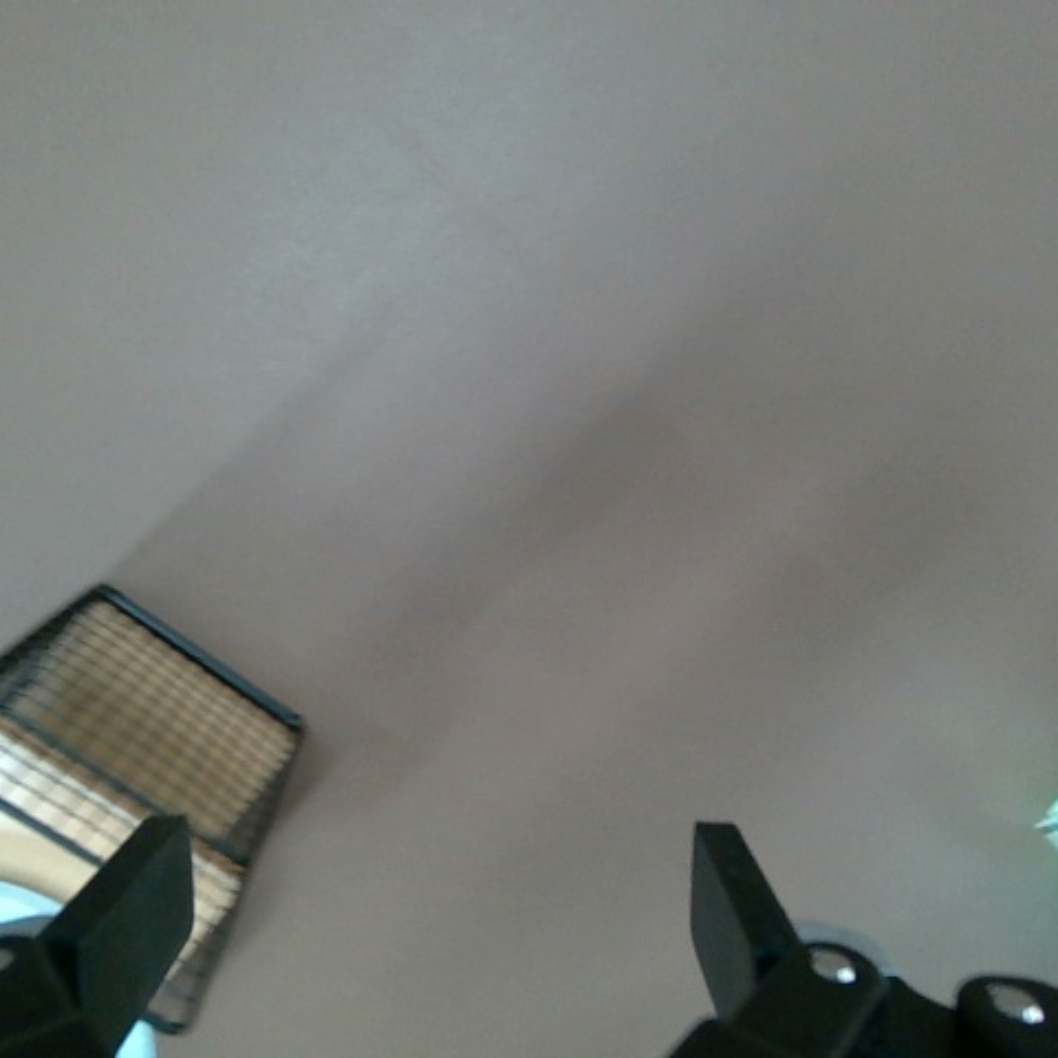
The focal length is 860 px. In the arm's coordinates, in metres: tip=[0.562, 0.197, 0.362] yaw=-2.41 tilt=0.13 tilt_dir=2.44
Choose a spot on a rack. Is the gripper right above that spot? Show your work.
Rack: pixel (87, 730)
Where the gripper would land: (472, 485)
Gap right in the picture ≈ -0.202 m
Gap up in the picture ≈ -0.105 m
Picture right, in the arm's axes = (cos(yaw), sin(yaw)) = (cos(-2.41), sin(-2.41)) = (-0.744, -0.668)
Picture up, in the arm's axes = (-sin(yaw), cos(yaw)) = (0.668, -0.744)
Move = gap right × picture right + gap up × picture up = -0.202 × (-0.744, -0.668) + (-0.105) × (0.668, -0.744) = (0.080, 0.213) m
New position = tip + move = (0.562, 0.197) + (0.080, 0.213) = (0.642, 0.410) m
Distance to move = √(0.080² + 0.213²) = 0.228 m
Lined up (within 0.02 m)? 0.228 ≥ 0.02, so no
